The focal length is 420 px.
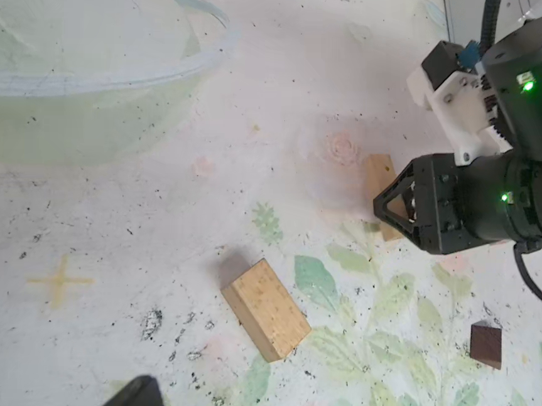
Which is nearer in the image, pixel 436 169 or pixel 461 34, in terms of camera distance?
pixel 436 169

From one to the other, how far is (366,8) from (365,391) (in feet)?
1.323

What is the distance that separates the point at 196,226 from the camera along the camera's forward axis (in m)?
0.343

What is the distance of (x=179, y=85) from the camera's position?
378 millimetres

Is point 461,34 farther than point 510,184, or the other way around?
point 461,34

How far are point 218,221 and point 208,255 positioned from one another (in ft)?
0.086

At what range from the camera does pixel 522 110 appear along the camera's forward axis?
0.194 meters

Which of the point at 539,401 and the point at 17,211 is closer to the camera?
the point at 17,211

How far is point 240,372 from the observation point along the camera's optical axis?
320 millimetres

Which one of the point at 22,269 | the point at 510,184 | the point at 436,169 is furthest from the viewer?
the point at 22,269

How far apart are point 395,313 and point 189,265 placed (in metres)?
0.179

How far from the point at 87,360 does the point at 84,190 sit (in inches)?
4.03

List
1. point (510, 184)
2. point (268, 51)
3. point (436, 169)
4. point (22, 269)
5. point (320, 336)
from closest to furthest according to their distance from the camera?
point (510, 184) < point (436, 169) < point (22, 269) < point (320, 336) < point (268, 51)

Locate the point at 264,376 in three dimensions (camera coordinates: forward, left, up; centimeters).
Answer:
(32.4, 0.1, -11.4)

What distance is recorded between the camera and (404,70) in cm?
48.9

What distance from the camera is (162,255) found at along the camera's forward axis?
329mm

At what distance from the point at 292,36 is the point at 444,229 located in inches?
10.45

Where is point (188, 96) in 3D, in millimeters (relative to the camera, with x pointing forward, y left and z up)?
(376, 65, 86)

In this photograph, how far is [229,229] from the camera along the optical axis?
1.147 ft

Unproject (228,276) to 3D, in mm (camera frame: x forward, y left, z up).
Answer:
(338, 27, -49)

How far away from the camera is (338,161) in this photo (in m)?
0.407

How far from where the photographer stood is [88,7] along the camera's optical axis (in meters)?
0.375
